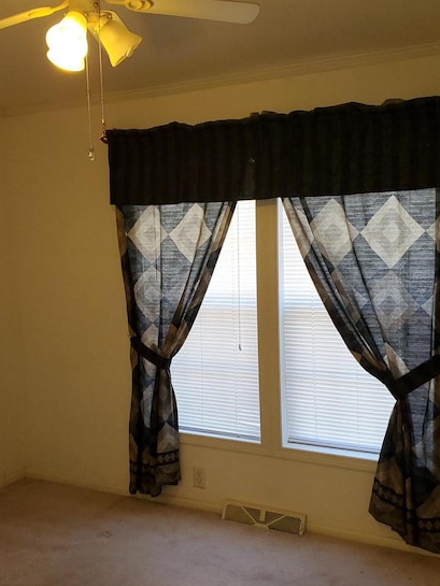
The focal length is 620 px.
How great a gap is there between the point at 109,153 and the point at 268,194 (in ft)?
3.32

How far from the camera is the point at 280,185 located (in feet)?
10.8

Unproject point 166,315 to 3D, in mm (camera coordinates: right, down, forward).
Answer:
(-316, 133, 3590)

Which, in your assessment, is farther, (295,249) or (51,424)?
(51,424)

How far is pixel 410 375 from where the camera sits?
121 inches

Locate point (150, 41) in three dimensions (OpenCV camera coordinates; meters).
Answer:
(-0.32, -1.14, 2.85)

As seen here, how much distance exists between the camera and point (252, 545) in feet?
10.4

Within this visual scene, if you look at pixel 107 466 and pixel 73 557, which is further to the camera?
pixel 107 466

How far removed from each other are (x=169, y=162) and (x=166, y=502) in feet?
6.60

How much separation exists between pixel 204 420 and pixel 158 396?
321mm

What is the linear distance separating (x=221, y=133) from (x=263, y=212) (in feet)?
1.58

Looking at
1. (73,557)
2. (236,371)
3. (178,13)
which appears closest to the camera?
(178,13)

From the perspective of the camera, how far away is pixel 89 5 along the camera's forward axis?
6.18 ft

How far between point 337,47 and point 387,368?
1572mm

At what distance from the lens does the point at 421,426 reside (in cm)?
308

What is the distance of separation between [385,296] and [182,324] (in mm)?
1117

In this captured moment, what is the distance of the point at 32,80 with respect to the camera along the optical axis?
3370 millimetres

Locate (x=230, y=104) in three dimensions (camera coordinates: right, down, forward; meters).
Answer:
(0.05, -1.03, 3.47)

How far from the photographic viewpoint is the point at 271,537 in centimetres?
328

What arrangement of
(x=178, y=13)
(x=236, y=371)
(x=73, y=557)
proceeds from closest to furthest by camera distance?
(x=178, y=13) < (x=73, y=557) < (x=236, y=371)

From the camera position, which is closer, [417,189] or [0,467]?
[417,189]

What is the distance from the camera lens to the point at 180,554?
3.06 meters

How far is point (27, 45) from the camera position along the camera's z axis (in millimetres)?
2858
